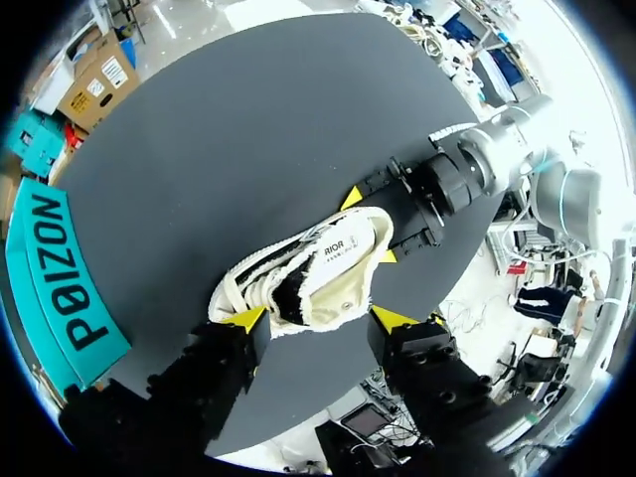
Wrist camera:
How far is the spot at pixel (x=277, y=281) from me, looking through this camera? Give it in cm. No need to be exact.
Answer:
19
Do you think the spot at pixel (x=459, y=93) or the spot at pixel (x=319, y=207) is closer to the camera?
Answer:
spot at pixel (x=319, y=207)
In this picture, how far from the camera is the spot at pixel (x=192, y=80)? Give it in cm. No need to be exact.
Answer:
24
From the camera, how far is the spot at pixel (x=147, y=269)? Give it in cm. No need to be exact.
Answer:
23
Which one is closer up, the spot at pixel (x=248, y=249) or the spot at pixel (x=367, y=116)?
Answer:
spot at pixel (x=248, y=249)
